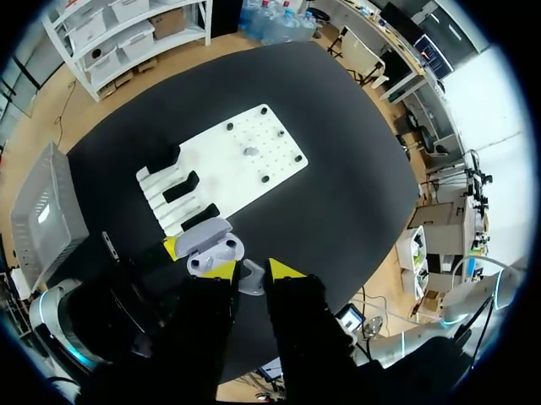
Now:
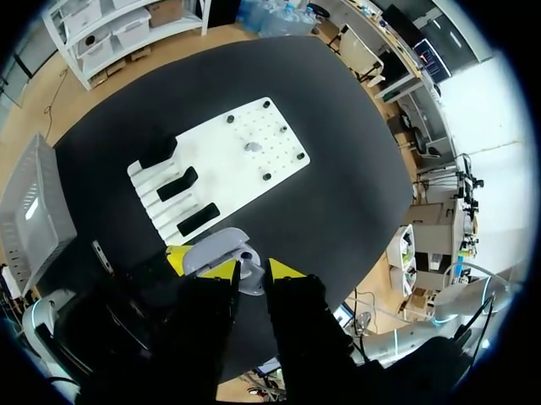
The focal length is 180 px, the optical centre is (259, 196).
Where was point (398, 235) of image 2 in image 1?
[409, 237]
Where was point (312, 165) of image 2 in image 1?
[310, 167]
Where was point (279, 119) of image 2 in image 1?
[276, 124]
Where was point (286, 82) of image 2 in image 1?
[283, 88]
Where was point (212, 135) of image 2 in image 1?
[213, 142]
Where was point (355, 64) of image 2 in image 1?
[357, 66]
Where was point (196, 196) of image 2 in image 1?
[199, 198]
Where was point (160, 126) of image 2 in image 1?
[164, 135]
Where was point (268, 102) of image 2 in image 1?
[265, 109]
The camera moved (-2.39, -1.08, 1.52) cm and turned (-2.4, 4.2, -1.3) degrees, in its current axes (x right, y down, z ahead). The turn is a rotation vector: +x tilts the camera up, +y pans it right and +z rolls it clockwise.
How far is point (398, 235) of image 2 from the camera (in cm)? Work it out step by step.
In image 1: (409, 237)
Lens distortion: too large to triangulate
Depth ≈ 118.8 cm
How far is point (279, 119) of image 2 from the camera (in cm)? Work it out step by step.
In image 1: (276, 124)
Lens distortion: too large to triangulate
Depth ≈ 32.1 cm
